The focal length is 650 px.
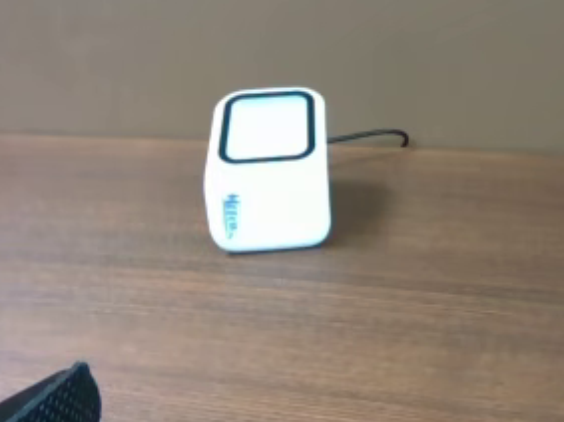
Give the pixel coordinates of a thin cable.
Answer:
[393, 132]

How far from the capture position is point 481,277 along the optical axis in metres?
0.43

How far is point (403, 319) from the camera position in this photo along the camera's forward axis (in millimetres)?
405

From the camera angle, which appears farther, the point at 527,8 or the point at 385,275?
the point at 527,8

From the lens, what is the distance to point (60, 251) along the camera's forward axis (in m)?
0.54

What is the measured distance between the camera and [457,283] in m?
0.43

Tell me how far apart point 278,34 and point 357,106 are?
0.337 feet

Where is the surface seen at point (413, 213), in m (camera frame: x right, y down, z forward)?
(0.108, 0.003, 0.519)

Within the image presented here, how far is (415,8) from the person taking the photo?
0.56m

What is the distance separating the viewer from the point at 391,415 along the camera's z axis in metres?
0.34

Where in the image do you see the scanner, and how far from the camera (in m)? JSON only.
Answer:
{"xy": [268, 168], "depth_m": 0.479}

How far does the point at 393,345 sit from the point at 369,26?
1.058ft

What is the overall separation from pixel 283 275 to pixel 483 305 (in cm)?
14.2

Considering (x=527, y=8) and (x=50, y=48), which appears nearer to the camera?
(x=527, y=8)

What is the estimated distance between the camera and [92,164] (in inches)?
26.96

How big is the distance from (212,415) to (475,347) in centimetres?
15.1

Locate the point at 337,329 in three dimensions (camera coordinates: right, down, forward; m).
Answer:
(0.036, 0.073, 0.408)

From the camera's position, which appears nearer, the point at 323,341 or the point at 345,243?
the point at 323,341

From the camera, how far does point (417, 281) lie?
0.44 m
